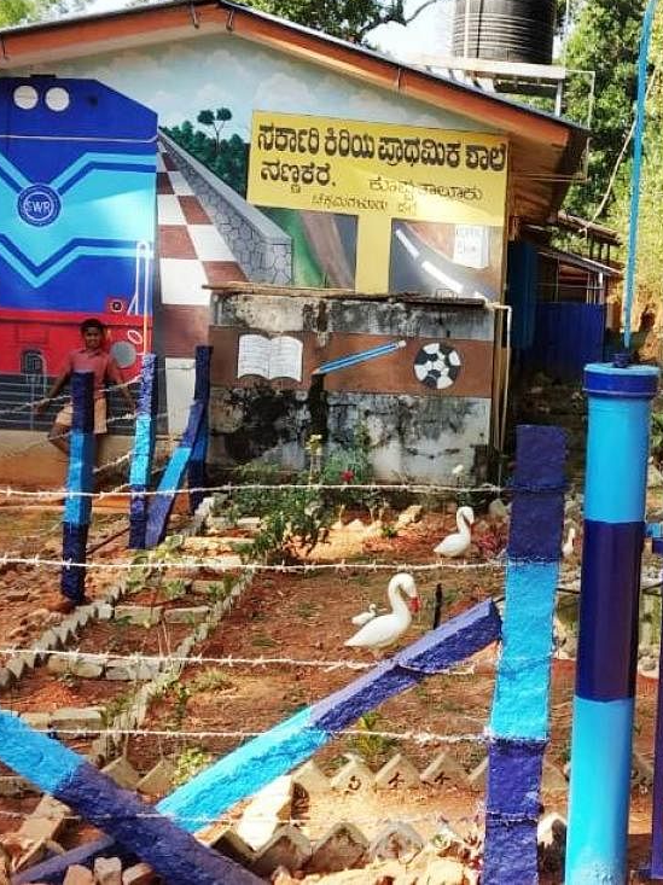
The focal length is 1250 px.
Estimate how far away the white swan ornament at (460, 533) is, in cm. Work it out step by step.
Edge pixels: (472, 508), (442, 557)
Actual size ~ 37.7 cm
Apparent size = sqrt((472 - 442)**2 + (557 - 508)**2) = 57 px
Depth = focal length * actual size / apparent size = 1250 * 37.7 / 57 = 826.8 cm
